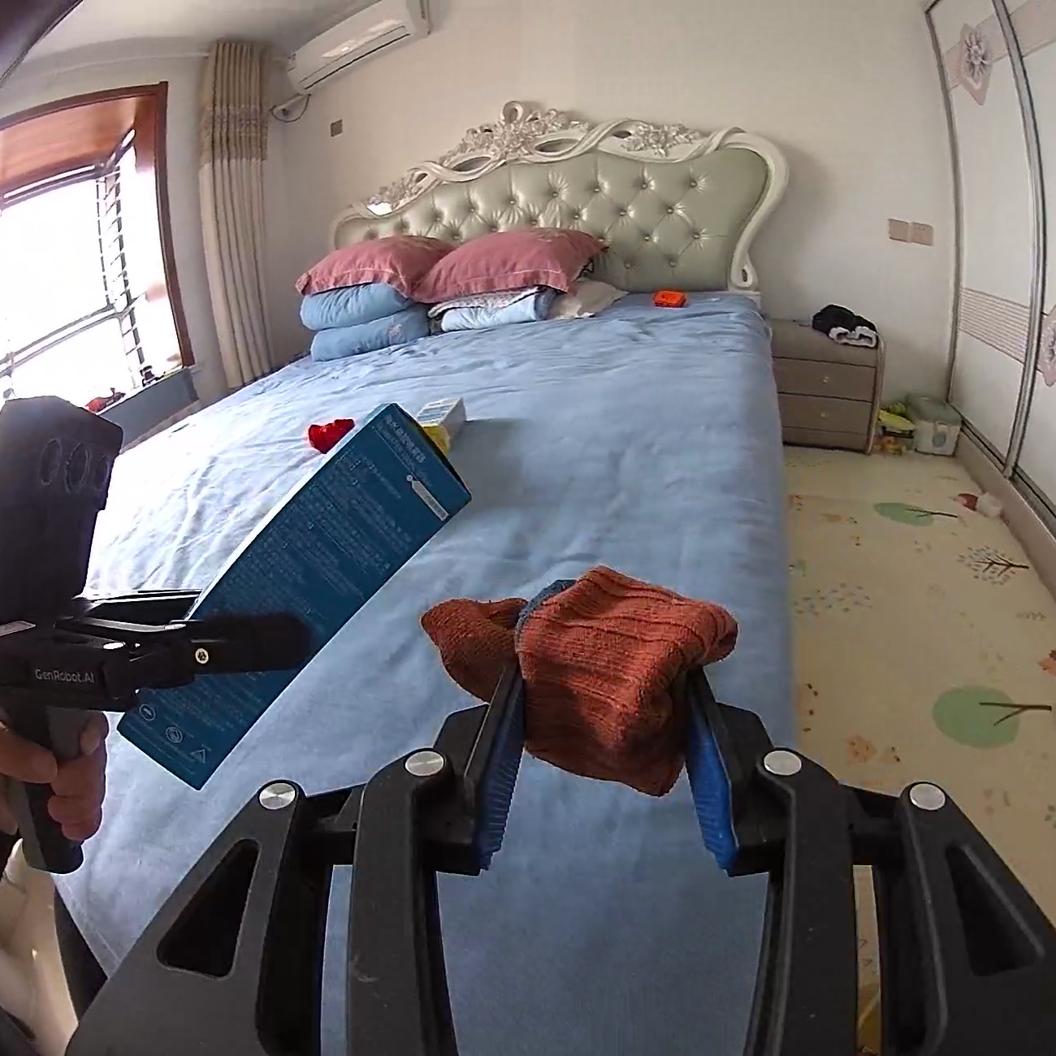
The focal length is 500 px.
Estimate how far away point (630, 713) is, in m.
0.094
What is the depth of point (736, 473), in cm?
46.7
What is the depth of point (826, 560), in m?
1.144
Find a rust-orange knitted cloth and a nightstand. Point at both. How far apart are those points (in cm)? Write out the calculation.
Rust-orange knitted cloth: pixel (606, 647), depth ≈ 10.6 cm
Nightstand: pixel (827, 383), depth ≈ 156.3 cm
Difference across the image ≈ 100.8 cm
Depth difference = 156.3 − 10.6 = 145.7 cm
Distance = √(difference across the image² + depth difference²) = √(100.8² + 145.7²) = 177.2 cm
